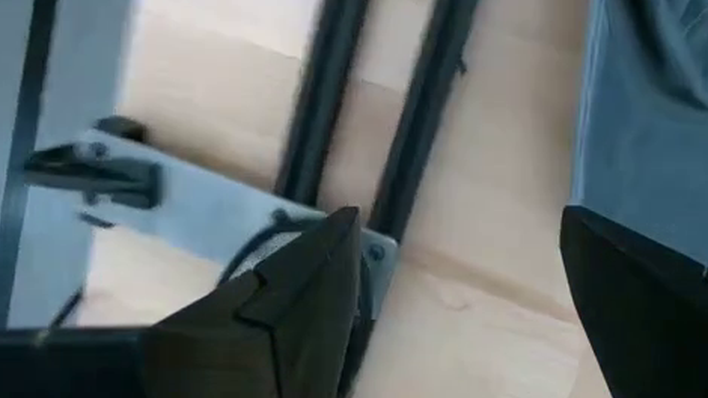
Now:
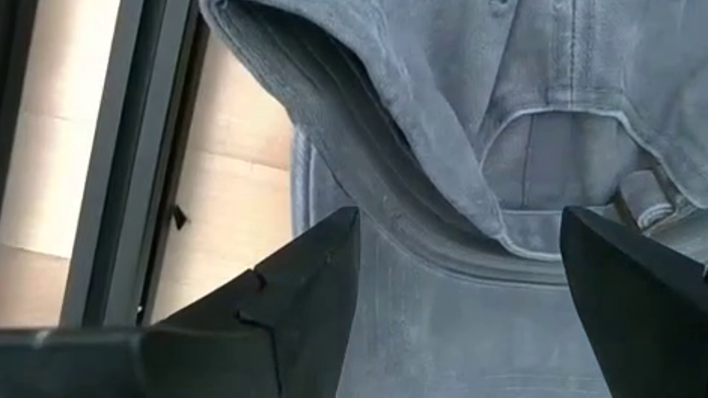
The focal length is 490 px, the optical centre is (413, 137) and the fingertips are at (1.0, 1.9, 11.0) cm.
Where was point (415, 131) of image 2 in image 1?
[656, 1]
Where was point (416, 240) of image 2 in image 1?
[641, 83]
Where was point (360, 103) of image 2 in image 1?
out of view
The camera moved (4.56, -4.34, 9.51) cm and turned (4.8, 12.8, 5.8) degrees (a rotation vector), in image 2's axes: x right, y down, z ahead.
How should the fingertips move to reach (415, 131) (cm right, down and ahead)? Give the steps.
Same point in image 1: (656, 1)
Lens distortion: small
Without the rotation = (656, 1) rotated by (-4.8, -12.8, -5.8) degrees = (517, 37)
Shift in x = 517 - 415 = 102 px
Pixels from centre = 517 - 413 = 104 px
Depth = (focal length * move right - pixels from centre * move ahead) / shift = (490 * 4.56 - 104 * 9.51) / 102 = (2234.4 - 989.04) / 102 = 1245.36 / 102 = 12.2 cm
Right of the camera = (x - centre x) * depth / focal length = (415 - 413) * 12.2 / 490 = 0.0 cm
Down from the camera = (y - centre y) * depth / focal length = (131 - 137) * 12.2 / 490 = -0.1 cm
Offset = (right, down, depth) - fingertips = (0.0, -0.1, 12.2) - (1.0, 1.9, 11.0) = (-1.0, -2.0, 1.2) cm
Between the fingers? no
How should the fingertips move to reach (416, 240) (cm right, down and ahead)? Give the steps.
Same point in image 1: (641, 83)
Lens distortion: small
Without the rotation = (641, 83) rotated by (-4.8, -12.8, -5.8) degrees = (514, 111)
Shift in y = 111 - 240 = -129 px
Pixels from centre = 111 - 137 = -26 px
Depth = (focal length * move down - pixels from centre * move ahead) / shift = (490 * (-4.34) - (-26) * 9.51) / (-129) = (-2126.6 - (-247.26)) / (-129) = -1879.34 / (-129) = 14.6 cm
Right of the camera = (x - centre x) * depth / focal length = (416 - 413) * 14.6 / 490 = 0.1 cm
Down from the camera = (y - centre y) * depth / focal length = (240 - 137) * 14.6 / 490 = 3.1 cm
Offset = (right, down, depth) - fingertips = (0.1, 3.1, 14.6) - (1.0, 1.9, 11.0) = (-0.9, 1.2, 3.6) cm
Between the fingers? no
